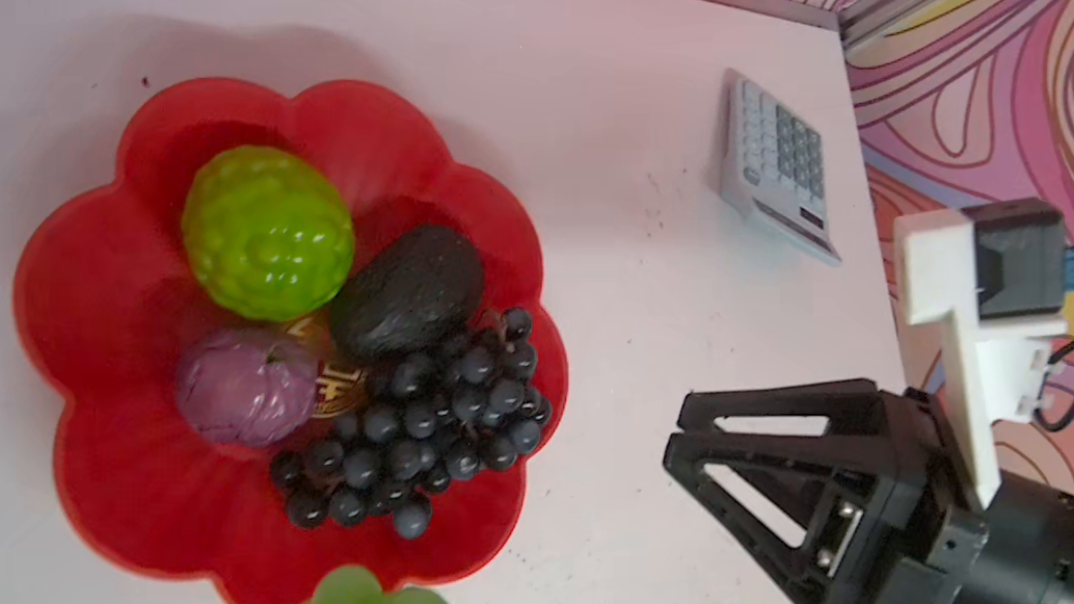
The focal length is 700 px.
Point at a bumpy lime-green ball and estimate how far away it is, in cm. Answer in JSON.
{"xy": [265, 225], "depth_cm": 30.6}
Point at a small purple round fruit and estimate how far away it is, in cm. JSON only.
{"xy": [244, 371], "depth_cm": 30.8}
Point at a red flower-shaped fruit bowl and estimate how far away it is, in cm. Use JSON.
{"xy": [168, 501], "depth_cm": 31.1}
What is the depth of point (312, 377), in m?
0.330
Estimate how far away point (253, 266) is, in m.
0.309
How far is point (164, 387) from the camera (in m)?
0.331
